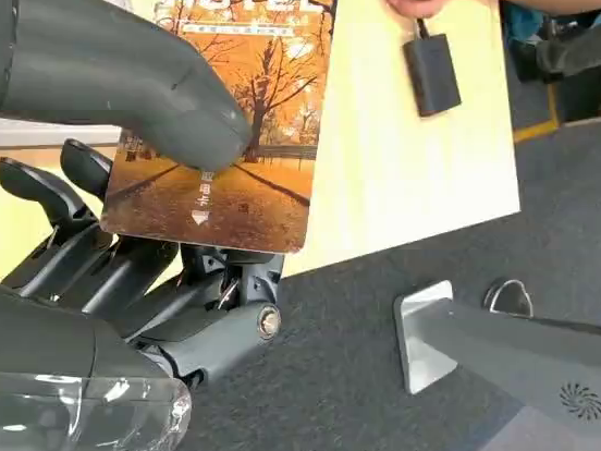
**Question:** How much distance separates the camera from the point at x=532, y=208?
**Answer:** 84.8 in.

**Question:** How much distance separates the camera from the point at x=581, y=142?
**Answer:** 96.8 in.

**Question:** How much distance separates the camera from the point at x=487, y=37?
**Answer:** 20.4 in.

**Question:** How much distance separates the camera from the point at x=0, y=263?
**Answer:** 9.0 in.

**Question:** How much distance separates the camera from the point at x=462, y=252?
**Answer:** 71.3 in.

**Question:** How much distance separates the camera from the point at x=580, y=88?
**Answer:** 90.4 in.

